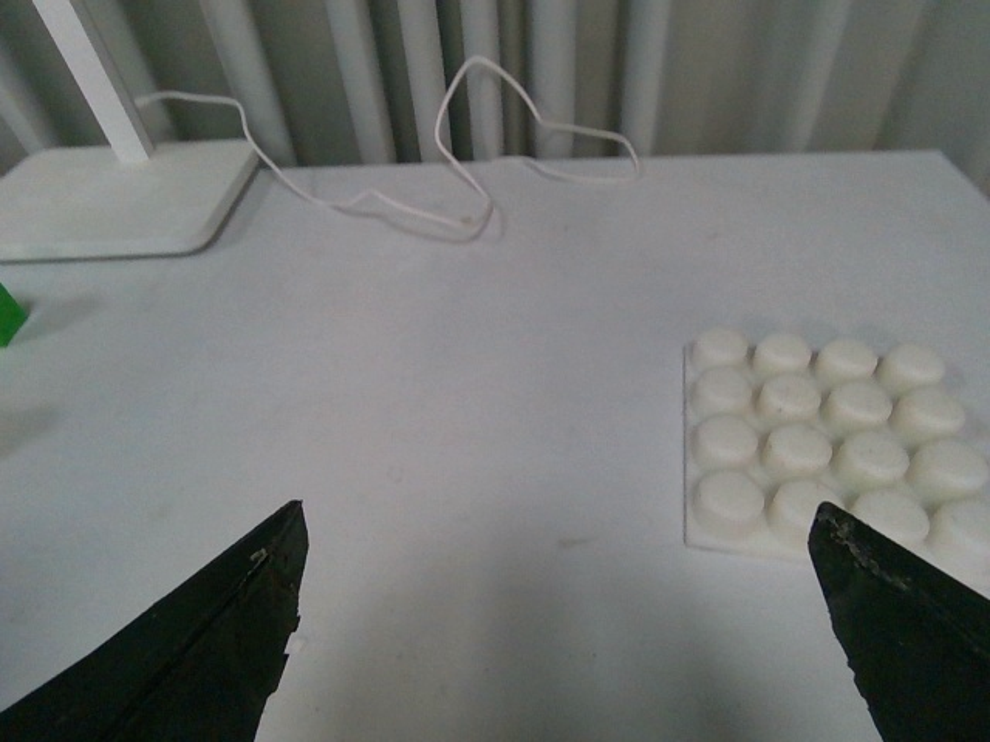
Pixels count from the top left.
Prompt: Find: distance between gripper tips and the green brick at x=11, y=316. Roughly is fine.
Response: 0.43 m

